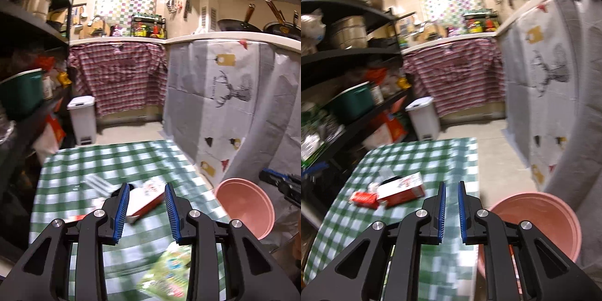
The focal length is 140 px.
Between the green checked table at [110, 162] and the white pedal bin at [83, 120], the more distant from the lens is the white pedal bin.
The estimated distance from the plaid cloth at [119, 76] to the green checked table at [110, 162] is 34.8 inches.
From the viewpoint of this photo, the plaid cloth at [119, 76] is 40.7 inches away.
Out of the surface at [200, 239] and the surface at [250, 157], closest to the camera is the surface at [200, 239].
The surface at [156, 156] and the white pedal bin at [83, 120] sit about 28.2 inches from each other.
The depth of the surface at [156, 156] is 18.8 inches.
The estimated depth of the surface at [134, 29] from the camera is 45.8 inches.
